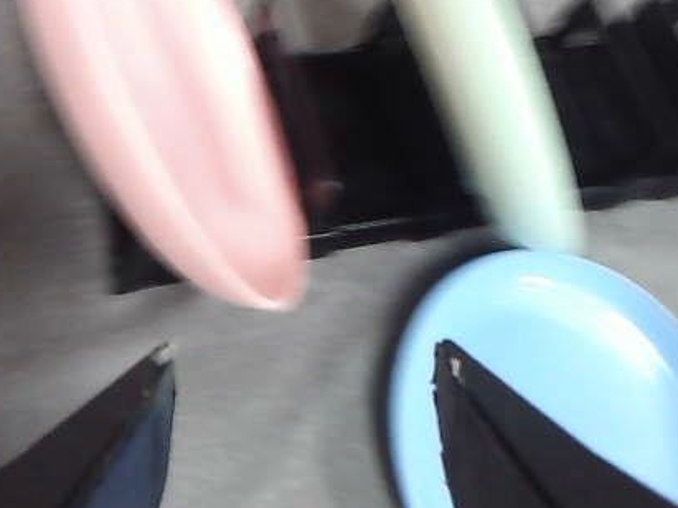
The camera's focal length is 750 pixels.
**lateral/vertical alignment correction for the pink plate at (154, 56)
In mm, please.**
left: 61; up: 16

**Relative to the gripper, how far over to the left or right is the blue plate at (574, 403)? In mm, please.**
right: 143

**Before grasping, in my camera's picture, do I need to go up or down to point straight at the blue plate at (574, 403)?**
down

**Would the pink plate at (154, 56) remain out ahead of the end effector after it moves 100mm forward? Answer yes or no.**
yes

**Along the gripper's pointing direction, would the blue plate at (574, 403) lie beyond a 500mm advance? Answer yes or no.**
no

